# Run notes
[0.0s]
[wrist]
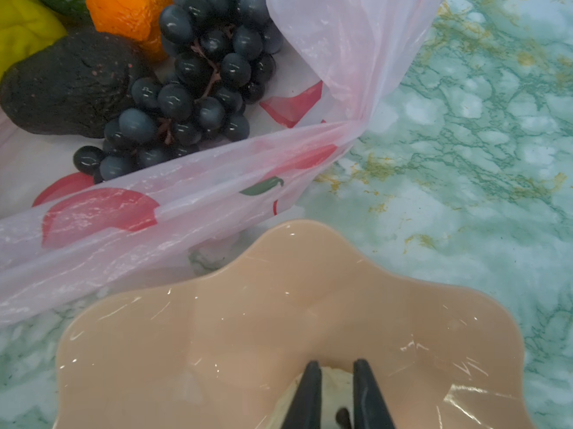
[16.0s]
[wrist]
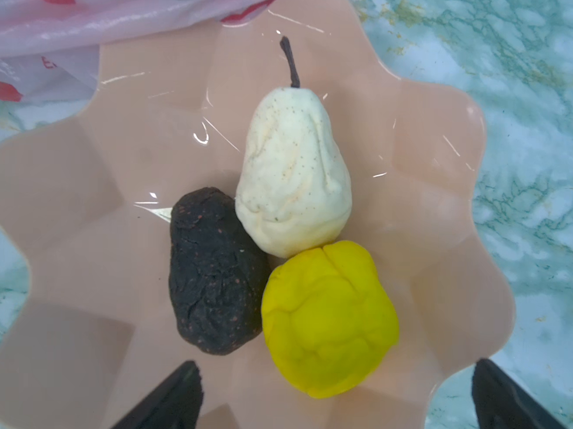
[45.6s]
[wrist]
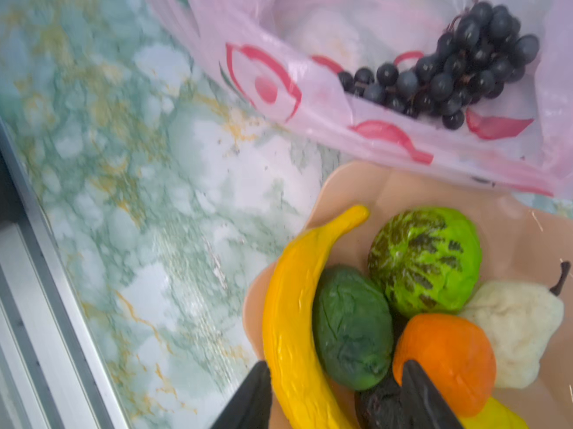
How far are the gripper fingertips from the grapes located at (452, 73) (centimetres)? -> 24.1 centimeters
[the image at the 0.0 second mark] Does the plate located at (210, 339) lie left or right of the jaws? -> left
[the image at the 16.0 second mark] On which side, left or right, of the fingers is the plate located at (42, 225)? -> left
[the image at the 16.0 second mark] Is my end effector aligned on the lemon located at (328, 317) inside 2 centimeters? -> yes
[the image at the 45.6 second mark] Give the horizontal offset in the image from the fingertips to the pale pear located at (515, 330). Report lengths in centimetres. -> 11.4 centimeters to the right
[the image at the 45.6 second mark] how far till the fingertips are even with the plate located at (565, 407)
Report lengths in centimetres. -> 6.9 centimeters
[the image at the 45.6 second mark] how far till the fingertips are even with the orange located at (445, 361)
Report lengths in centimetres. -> 4.3 centimeters
